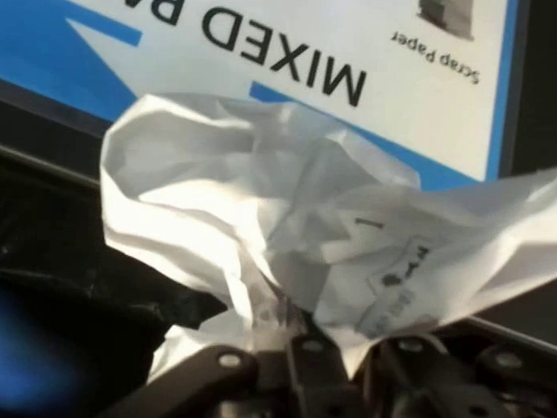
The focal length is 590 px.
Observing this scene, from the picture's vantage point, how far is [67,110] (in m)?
0.197

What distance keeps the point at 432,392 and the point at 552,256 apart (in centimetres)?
5.1

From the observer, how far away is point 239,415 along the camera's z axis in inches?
4.59

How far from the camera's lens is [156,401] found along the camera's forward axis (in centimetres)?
10.3

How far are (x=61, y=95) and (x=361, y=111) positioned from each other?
118 mm

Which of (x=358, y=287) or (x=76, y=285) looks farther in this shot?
(x=76, y=285)

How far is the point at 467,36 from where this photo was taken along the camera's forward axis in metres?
0.281

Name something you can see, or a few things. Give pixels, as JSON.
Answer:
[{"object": "crumpled white paper wad", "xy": [266, 177]}]

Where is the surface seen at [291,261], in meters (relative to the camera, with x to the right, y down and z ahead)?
(0.003, 0.013, 0.147)

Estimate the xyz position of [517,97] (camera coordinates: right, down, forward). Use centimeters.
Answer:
(10.7, -5.0, 28.3)

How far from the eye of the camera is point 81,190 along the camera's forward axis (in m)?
0.199

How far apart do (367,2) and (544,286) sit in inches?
5.60

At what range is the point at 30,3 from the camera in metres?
0.202

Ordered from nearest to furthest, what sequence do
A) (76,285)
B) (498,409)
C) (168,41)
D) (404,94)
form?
1. (498,409)
2. (168,41)
3. (404,94)
4. (76,285)

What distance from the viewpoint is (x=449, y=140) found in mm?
261

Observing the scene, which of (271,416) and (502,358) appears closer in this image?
(271,416)

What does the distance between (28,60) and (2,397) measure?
517 millimetres

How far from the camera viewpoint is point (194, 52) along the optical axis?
0.223m
